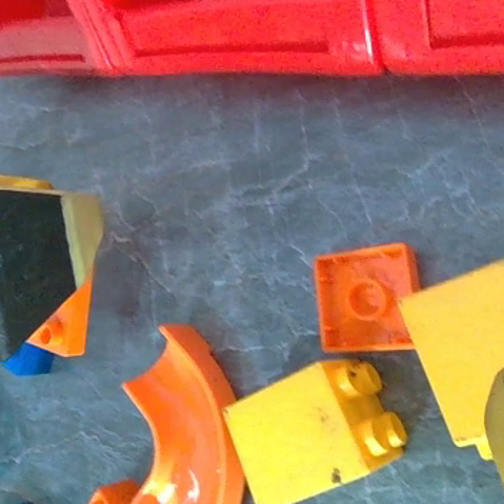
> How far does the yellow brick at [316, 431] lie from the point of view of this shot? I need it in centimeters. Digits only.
15.9
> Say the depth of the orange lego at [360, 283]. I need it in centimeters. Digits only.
18.0
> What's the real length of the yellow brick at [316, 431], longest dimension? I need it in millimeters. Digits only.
46
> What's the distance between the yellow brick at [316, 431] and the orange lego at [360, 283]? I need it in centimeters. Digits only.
4.8
